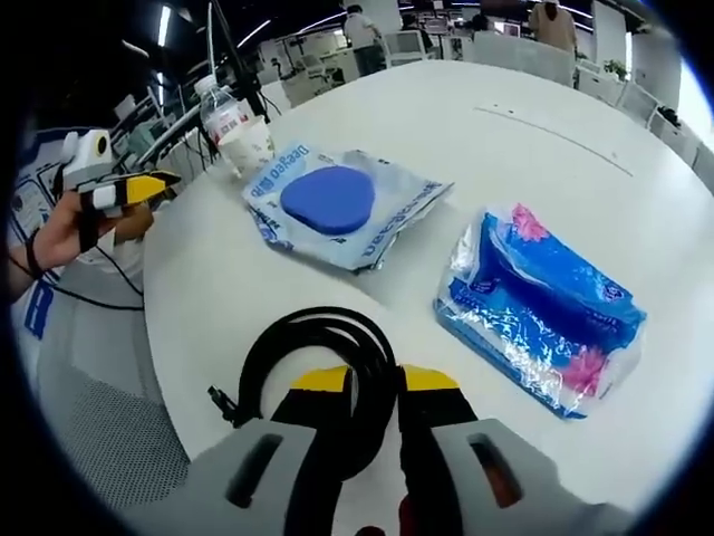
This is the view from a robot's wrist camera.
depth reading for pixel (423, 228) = 17.9 centimeters.
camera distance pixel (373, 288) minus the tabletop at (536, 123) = -9.9 centimeters.
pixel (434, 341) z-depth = 12.9 centimeters.
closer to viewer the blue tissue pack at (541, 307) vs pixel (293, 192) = The blue tissue pack at (541, 307).
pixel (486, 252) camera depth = 12.8 centimeters.
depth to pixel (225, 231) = 24.3 centimeters.
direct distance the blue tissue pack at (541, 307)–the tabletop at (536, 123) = 33.4 centimeters.
